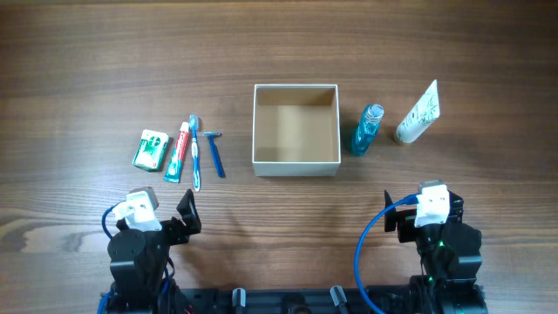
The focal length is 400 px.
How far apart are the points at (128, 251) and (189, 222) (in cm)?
15.5
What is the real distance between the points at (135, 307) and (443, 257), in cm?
47.3
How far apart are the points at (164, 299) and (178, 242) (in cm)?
12.7
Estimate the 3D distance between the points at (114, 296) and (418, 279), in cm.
51.4
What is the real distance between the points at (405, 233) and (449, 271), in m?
0.132
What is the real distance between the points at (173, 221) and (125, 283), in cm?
13.3
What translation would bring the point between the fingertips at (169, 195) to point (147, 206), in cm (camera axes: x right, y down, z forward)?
-4.4, 2.1, 0.0
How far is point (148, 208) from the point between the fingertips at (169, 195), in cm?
5.0
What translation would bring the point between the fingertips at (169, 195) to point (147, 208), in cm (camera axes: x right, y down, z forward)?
-4.3, 2.6, -0.1
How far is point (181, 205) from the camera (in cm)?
71.6
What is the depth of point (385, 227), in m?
0.748
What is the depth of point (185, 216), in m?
0.721
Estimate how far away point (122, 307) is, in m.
0.595
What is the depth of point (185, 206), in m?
0.709
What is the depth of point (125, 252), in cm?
58.3
